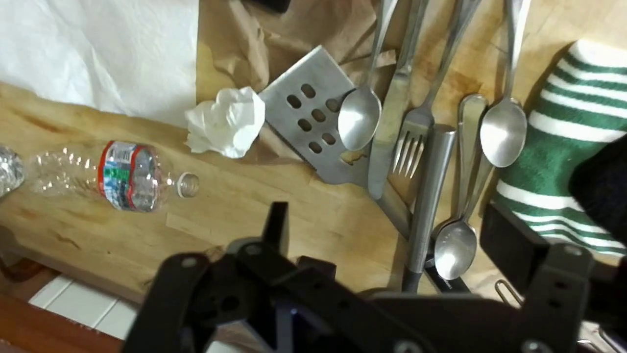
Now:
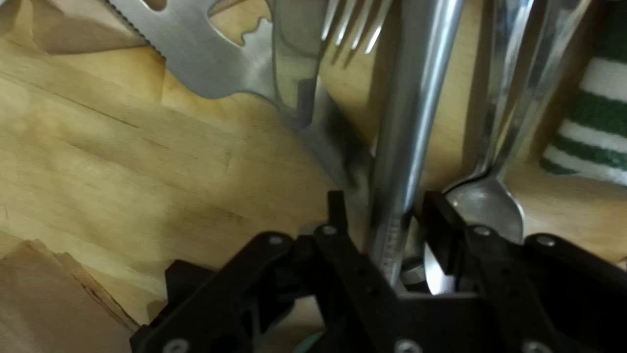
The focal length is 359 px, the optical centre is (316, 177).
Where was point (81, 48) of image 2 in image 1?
[276, 163]
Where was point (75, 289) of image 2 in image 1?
hidden
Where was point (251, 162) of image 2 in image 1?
[349, 211]
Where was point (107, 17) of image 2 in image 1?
[294, 156]
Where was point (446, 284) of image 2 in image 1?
[443, 268]
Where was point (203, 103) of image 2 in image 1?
[329, 186]
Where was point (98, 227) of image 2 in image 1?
hidden
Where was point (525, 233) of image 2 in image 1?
[480, 244]
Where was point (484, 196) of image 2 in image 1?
[460, 230]
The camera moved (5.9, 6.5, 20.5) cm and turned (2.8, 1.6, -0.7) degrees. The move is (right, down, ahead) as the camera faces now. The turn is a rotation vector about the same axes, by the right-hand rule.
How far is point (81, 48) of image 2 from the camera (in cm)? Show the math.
In image 1: (276, 163)
Lens distortion: small
With the camera's turn undone = (276, 163) rotated by (-2.8, -1.6, 0.7) degrees = (266, 180)
Parallax in x = 266 - 81 = 185 px
Pixels from centre = 266 - 316 = -50 px
Depth = (focal length · move right - pixels from centre · move ahead) / parallax = (359 · 5.9 - (-50) · 20.5) / 185 = (2118.1 - (-1025)) / 185 = 3143.1 / 185 = 17.0 cm
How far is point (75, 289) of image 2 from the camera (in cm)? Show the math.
In image 1: hidden, so can't triangulate
Depth by eye ≈ 25.4 cm
